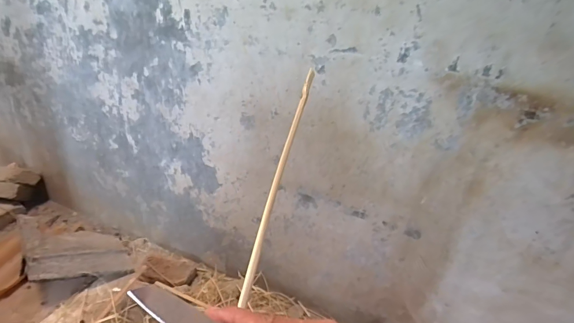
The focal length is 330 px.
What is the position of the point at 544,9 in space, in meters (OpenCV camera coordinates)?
(0.447, -0.263, 0.580)

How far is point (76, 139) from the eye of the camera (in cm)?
120.5

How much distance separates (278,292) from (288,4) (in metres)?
0.832

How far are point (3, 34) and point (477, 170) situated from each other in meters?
1.524

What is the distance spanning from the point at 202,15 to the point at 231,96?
0.688 feet

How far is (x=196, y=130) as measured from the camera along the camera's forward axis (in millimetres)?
974

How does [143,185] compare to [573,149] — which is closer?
[573,149]

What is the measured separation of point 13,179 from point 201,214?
0.831 metres

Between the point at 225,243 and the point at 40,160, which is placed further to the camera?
the point at 40,160

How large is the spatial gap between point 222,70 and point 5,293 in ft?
3.066

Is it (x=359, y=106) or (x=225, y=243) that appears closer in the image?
(x=359, y=106)

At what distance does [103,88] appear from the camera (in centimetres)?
106.0

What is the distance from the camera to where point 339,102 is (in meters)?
0.768

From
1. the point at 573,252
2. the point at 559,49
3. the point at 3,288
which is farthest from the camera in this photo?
the point at 3,288

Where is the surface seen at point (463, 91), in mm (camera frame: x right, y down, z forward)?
(353, -139, 668)

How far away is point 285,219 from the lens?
3.182ft

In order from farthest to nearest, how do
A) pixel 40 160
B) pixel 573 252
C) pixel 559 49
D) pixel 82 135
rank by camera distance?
pixel 40 160
pixel 82 135
pixel 573 252
pixel 559 49

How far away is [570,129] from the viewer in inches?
24.38

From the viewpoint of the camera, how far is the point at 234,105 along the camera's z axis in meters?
0.891

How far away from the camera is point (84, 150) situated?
3.970 feet

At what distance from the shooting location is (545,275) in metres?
0.726

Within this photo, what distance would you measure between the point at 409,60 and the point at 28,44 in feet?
4.008

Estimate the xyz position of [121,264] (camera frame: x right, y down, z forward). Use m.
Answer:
(-0.559, 0.346, 1.126)
